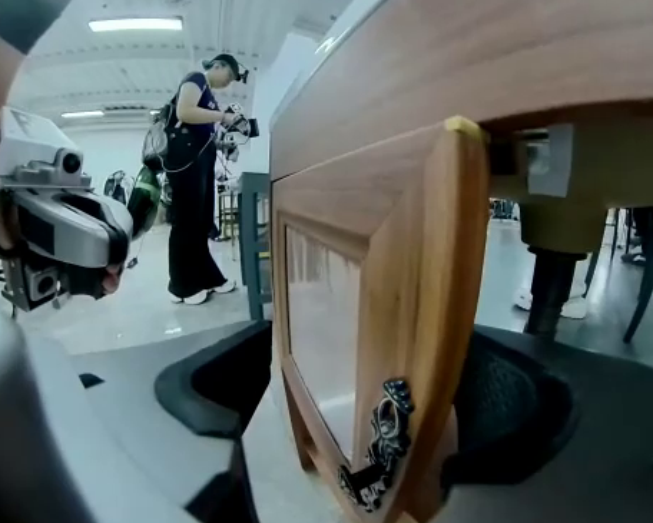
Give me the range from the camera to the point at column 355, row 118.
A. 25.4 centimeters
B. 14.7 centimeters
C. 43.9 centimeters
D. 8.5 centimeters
D. 8.5 centimeters
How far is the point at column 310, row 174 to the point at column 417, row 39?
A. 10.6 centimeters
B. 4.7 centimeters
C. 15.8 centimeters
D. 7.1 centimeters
A. 10.6 centimeters
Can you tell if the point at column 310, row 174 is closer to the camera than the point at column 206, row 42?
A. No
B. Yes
B. Yes
